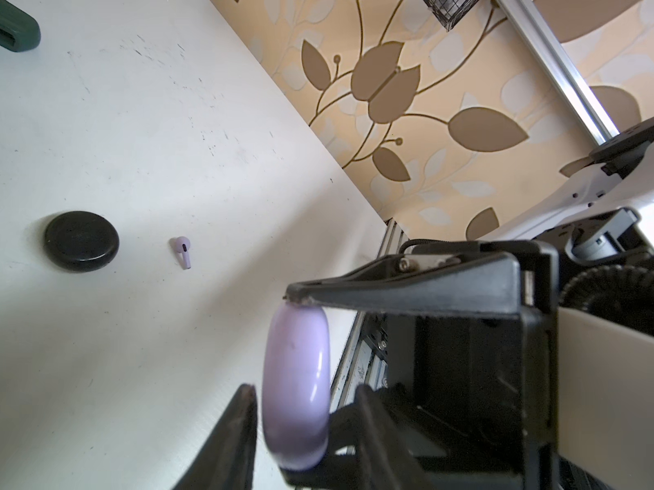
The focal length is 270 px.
distance camera the surface at (78, 102)
(in cm)
Answer: roughly 27.3 centimetres
How far does the camera sit from the surface at (359, 65), in cm?
Answer: roughly 63.8 centimetres
How far does the camera sit from the surface at (32, 21), in cm?
Answer: roughly 25.4 centimetres
Is the surface at (238, 108) more than 30 centimetres from where the picture was taken?
Answer: yep
I want to know how far the surface at (558, 155) is from the surface at (32, 21). (in cm)
Answer: roughly 84.2 centimetres
